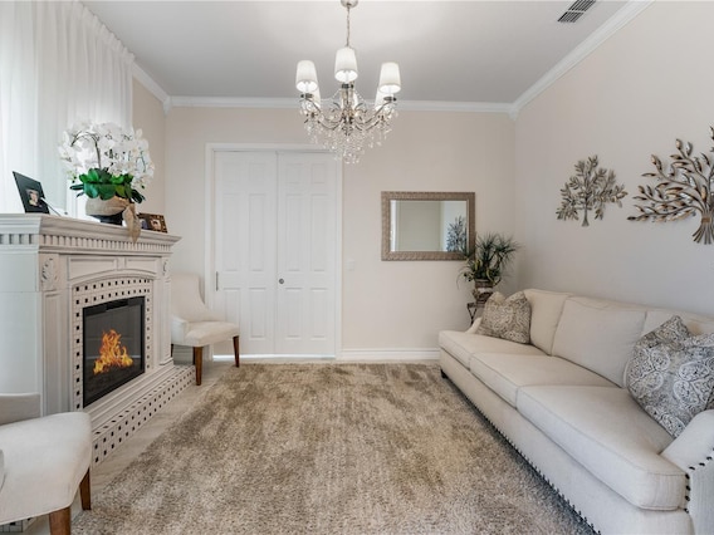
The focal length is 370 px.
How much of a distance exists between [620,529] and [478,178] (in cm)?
366

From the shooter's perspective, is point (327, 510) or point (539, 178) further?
point (539, 178)

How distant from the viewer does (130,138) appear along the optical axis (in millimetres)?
2409

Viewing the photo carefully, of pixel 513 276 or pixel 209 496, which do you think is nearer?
pixel 209 496

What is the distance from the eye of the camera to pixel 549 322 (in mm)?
2976

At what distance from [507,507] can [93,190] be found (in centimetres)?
294

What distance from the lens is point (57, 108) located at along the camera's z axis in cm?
238

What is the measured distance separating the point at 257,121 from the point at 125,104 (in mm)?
1380

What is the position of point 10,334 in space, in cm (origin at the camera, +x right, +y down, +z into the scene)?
(-162, 31, 170)

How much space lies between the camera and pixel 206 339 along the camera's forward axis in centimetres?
347

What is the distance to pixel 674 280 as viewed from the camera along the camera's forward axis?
7.74 feet

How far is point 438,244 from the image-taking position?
4.37 m

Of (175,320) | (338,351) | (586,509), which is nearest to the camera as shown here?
(586,509)

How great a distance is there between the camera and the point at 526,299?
130 inches

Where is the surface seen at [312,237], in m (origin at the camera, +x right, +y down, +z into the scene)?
(-0.53, -0.35, 4.35)

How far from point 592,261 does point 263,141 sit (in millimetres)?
3571

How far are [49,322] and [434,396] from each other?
8.88 ft

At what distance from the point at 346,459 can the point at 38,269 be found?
1878 millimetres

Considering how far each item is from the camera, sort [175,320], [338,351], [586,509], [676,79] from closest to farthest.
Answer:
[586,509]
[676,79]
[175,320]
[338,351]

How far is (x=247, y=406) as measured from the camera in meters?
2.93

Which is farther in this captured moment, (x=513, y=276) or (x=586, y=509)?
(x=513, y=276)

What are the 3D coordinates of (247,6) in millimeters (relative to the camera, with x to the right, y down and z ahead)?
(-782, -1851, 2600)

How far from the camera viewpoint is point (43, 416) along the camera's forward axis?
1.75 meters
